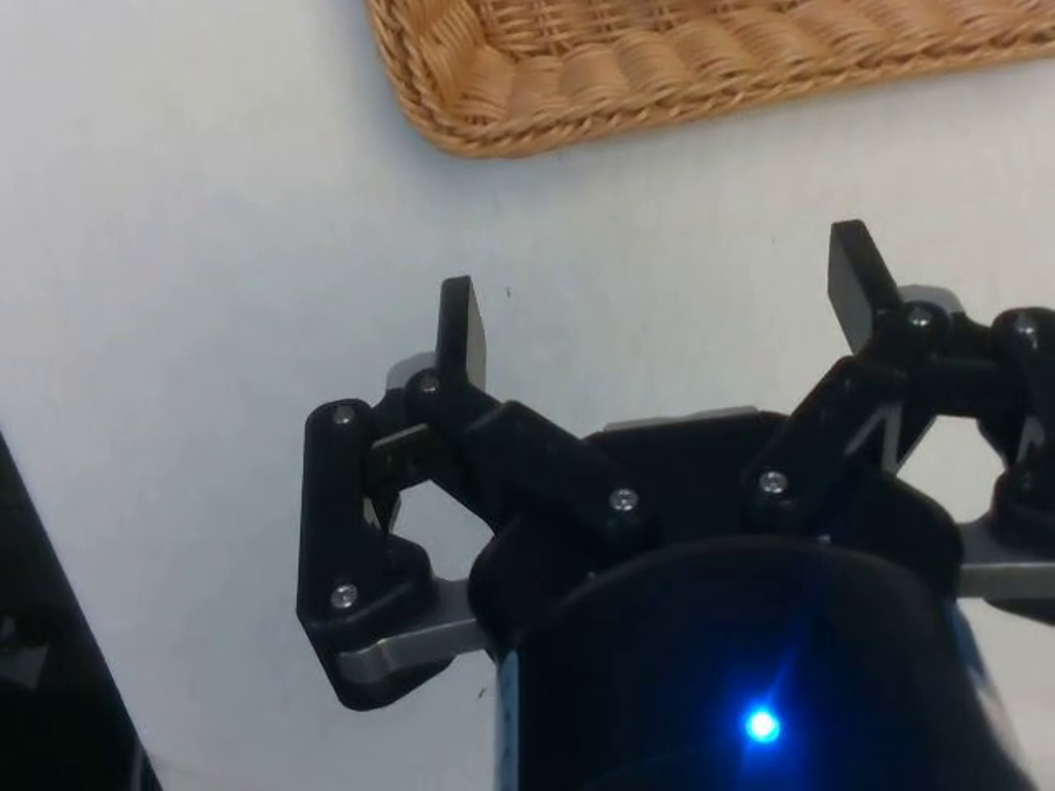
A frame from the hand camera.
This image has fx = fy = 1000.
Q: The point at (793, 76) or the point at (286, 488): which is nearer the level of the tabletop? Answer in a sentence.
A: Of the point at (793, 76) and the point at (286, 488), the point at (286, 488) is lower.
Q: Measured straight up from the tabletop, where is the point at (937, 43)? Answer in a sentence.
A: Relative to the tabletop, the height of the point at (937, 43) is 61 millimetres.
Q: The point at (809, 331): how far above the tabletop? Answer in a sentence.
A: Measured up from the tabletop, the point at (809, 331) is at 0 millimetres.
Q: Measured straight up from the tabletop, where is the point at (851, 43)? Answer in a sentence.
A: Relative to the tabletop, the height of the point at (851, 43) is 51 millimetres.
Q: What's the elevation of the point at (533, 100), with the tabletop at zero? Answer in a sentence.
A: Relative to the tabletop, the height of the point at (533, 100) is 47 millimetres.
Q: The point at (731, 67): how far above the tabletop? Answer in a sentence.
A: Measured up from the tabletop, the point at (731, 67) is at 54 millimetres.
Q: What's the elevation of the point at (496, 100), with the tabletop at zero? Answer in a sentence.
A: Measured up from the tabletop, the point at (496, 100) is at 45 millimetres.
